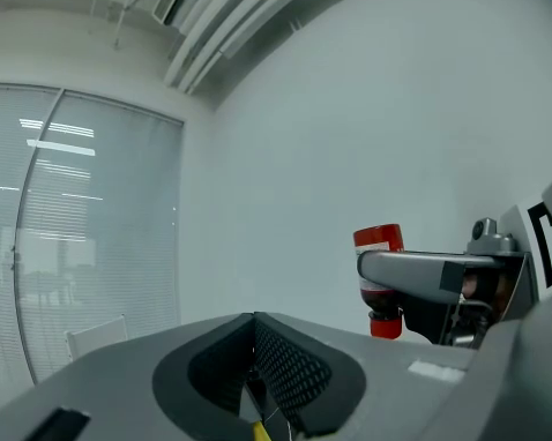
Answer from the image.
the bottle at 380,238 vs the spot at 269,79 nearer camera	The bottle at 380,238
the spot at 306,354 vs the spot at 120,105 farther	The spot at 120,105
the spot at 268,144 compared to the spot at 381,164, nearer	The spot at 381,164
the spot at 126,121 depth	37.0 in
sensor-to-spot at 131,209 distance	36.9 in
